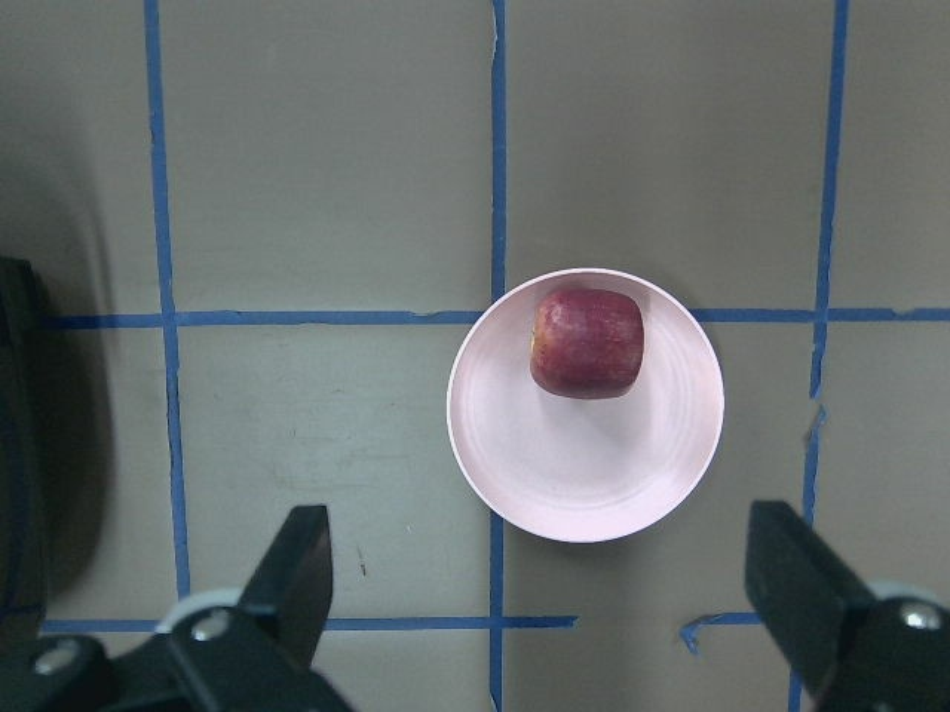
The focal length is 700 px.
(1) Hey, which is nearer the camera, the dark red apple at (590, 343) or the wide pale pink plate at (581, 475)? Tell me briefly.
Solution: Closer: the dark red apple
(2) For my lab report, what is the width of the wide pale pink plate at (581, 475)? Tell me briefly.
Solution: It measures about 7.7 in.
